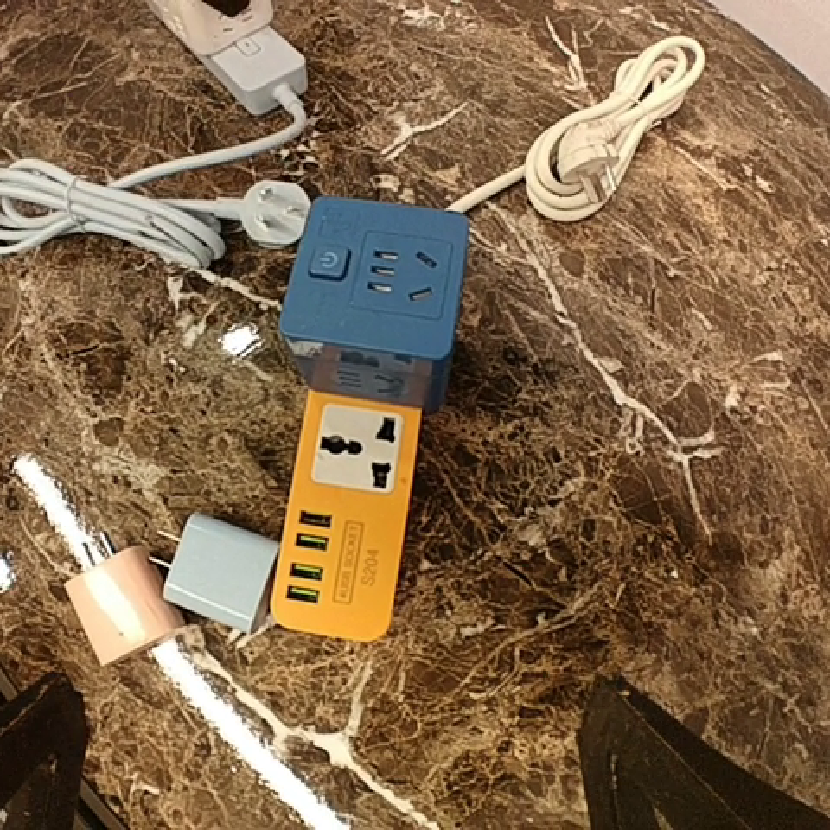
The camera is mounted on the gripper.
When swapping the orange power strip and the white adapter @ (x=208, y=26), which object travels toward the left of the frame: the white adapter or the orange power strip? the orange power strip
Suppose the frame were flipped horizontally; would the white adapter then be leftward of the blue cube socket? no
